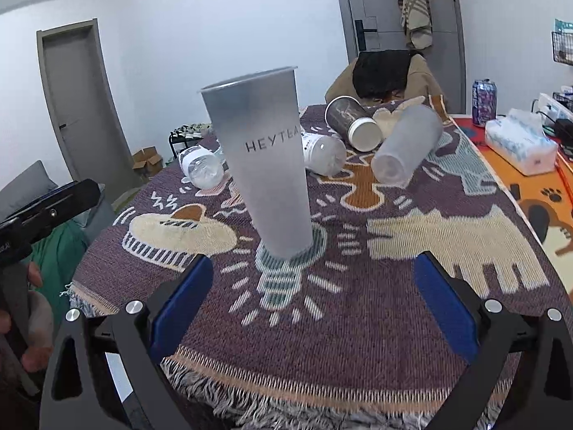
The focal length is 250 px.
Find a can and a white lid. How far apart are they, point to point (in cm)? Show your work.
Can: pixel (483, 89), depth ≈ 46.7 cm
White lid: pixel (364, 135), depth ≈ 45.5 cm
Difference across the image ≈ 33.2 cm
Depth difference = 46.7 - 45.5 = 1.2 cm
Straight-line distance = √(difference across the image² + depth difference²) = √(33.2² + 1.2²) = 33.2 cm
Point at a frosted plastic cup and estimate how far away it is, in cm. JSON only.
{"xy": [254, 111], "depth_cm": 17.8}
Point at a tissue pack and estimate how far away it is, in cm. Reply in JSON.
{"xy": [517, 137], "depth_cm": 32.6}
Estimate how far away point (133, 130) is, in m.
2.34
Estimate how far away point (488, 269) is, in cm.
19.4
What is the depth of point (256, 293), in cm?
23.0
